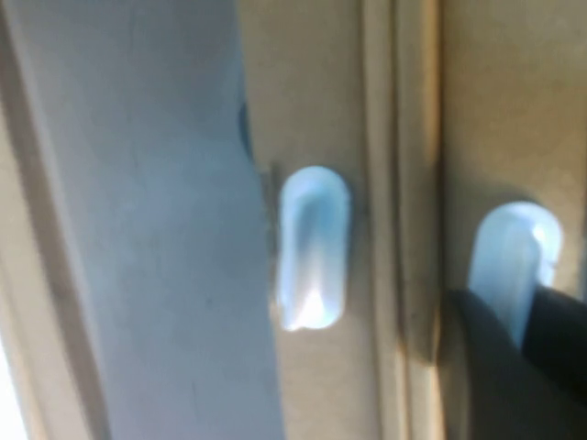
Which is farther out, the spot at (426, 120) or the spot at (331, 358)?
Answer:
spot at (331, 358)
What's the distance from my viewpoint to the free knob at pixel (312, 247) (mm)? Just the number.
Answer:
121
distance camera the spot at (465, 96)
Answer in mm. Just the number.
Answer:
106
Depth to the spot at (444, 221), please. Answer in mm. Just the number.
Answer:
114
